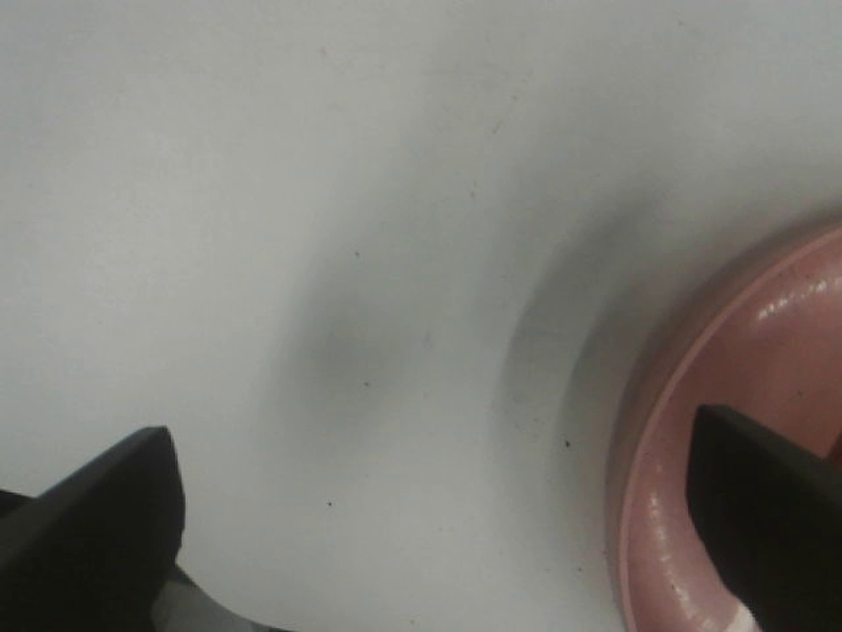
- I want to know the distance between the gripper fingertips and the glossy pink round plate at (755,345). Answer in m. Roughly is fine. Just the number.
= 0.16
